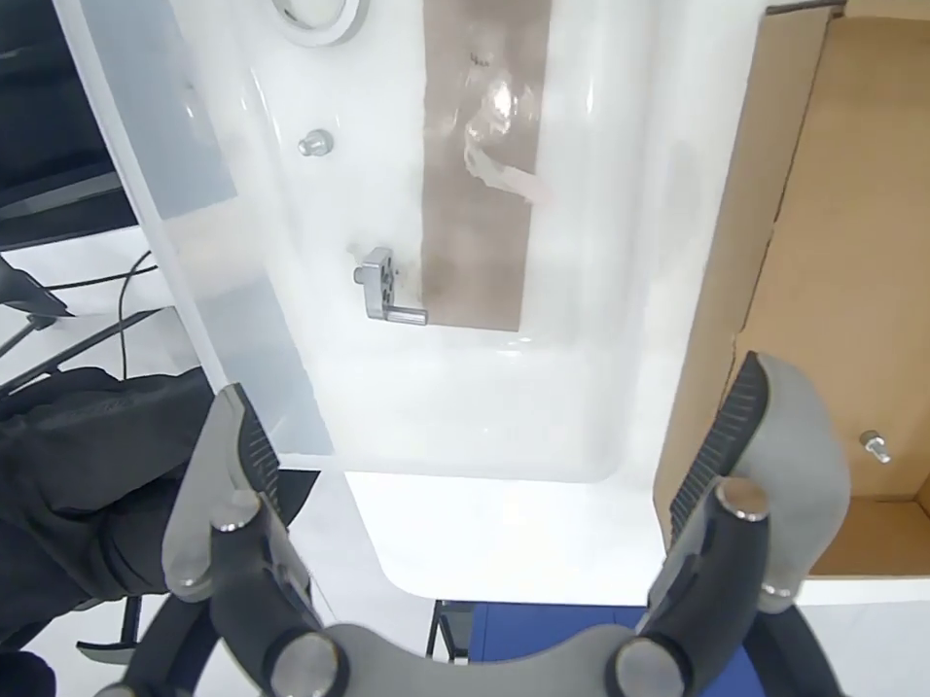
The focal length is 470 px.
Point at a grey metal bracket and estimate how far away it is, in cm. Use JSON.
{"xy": [384, 287], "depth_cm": 27.1}
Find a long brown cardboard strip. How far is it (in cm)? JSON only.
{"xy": [490, 14], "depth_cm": 20.7}
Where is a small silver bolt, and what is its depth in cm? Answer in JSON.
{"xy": [875, 445], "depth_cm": 31.0}
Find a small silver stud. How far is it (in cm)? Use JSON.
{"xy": [315, 144], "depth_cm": 23.6}
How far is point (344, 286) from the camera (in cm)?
29.1
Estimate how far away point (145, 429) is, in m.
0.737
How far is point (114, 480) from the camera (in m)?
0.746
